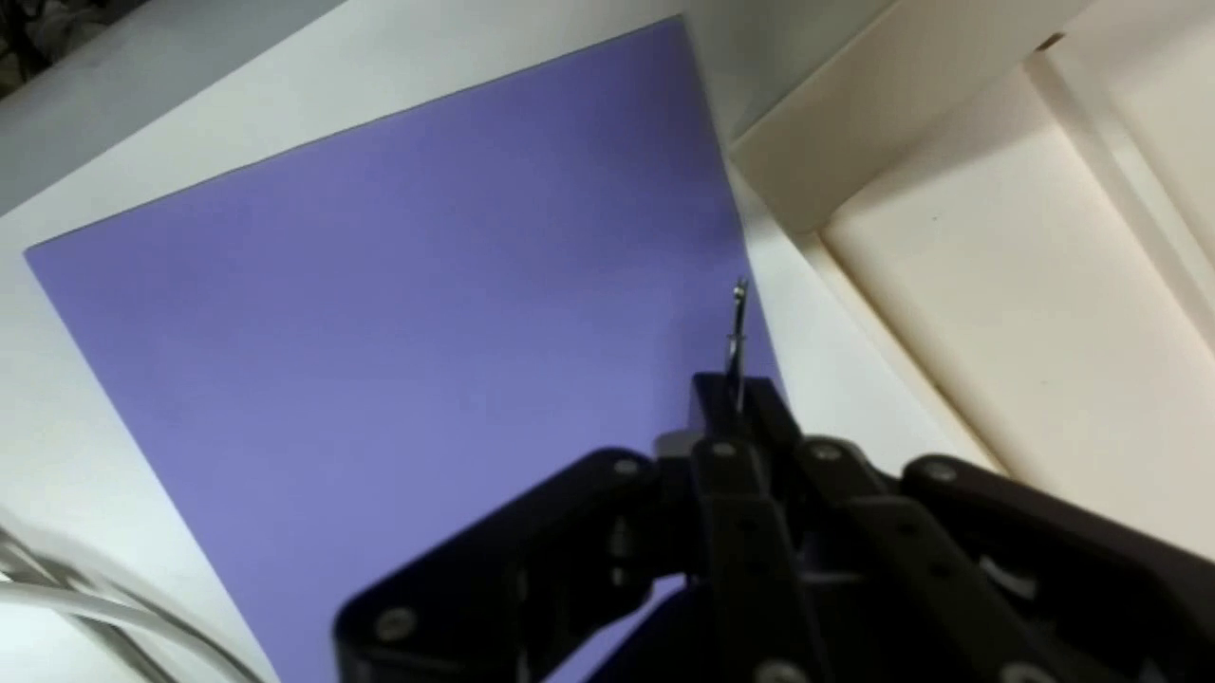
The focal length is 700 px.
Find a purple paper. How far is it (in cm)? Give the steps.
Position in the image: (406, 314)
Edges: (158, 473), (744, 252)
Apparent size = sqrt((744 - 158)^2 + (473 - 252)^2) = 626 px
Actual size: about 25.8 cm
Depth = focal length * actual size / apparent size = 700 * 25.8 / 626 = 28.8 cm
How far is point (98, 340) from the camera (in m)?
0.275
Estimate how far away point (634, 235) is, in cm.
25.0
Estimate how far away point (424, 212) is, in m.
0.251
